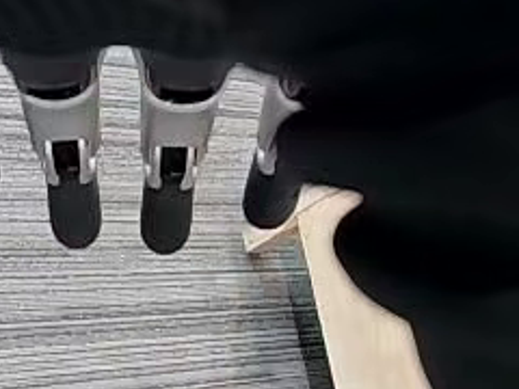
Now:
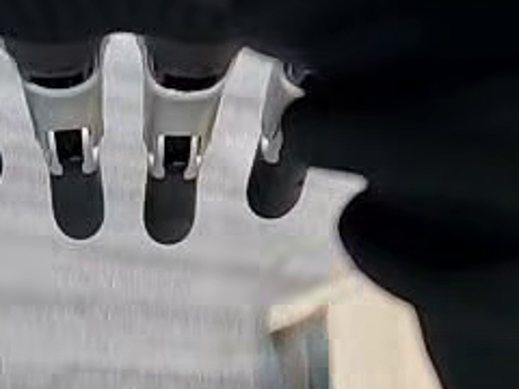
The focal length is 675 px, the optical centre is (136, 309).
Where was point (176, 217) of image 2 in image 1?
on the gripper
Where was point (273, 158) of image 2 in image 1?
on the gripper
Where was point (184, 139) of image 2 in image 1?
on the gripper
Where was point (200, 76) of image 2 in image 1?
on the gripper
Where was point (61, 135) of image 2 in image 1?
on the gripper
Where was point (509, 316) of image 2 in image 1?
on the gripper
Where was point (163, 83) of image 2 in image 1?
on the gripper
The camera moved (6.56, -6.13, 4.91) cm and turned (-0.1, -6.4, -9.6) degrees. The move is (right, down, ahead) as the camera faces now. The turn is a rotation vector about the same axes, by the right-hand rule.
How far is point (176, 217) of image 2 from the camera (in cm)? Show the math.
In image 1: it moves with the camera, so can't triangulate
Depth by eye ≈ 19.2 cm
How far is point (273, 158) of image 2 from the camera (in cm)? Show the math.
In image 1: it moves with the camera, so can't triangulate
Depth by eye ≈ 14.9 cm
